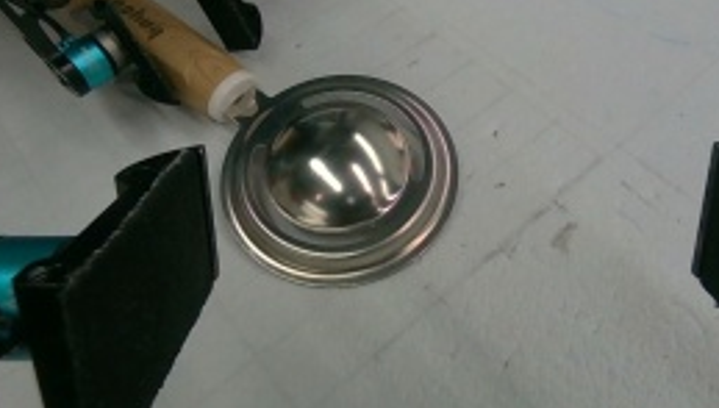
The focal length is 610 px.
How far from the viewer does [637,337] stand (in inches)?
6.20

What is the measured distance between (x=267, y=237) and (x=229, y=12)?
0.08 metres

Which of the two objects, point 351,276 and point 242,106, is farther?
point 242,106

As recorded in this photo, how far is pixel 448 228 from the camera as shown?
179 millimetres

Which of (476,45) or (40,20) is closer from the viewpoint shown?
(40,20)

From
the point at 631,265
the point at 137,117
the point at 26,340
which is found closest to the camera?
the point at 26,340

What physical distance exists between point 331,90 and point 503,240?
0.251 ft

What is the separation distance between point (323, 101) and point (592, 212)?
0.09 meters

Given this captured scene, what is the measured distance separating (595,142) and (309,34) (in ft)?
0.37

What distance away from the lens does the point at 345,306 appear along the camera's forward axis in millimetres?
168

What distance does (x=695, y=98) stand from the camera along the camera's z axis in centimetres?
19.8

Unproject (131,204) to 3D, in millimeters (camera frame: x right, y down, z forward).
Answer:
(-29, 0, 80)

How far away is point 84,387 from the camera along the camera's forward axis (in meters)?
0.07

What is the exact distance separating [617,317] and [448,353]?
47mm

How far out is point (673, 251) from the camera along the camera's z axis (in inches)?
6.66

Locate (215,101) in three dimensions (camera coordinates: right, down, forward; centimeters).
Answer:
(-4.6, -3.3, 19.5)

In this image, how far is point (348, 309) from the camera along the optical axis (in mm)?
168

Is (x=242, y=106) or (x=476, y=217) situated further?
(x=242, y=106)

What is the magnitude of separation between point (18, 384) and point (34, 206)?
0.189 feet

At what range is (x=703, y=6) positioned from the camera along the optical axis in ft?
0.73

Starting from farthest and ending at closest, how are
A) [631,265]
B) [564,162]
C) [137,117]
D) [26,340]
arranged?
[137,117]
[564,162]
[631,265]
[26,340]

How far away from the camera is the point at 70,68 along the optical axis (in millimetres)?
177

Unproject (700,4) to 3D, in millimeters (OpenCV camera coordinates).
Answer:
(134, -78, 223)
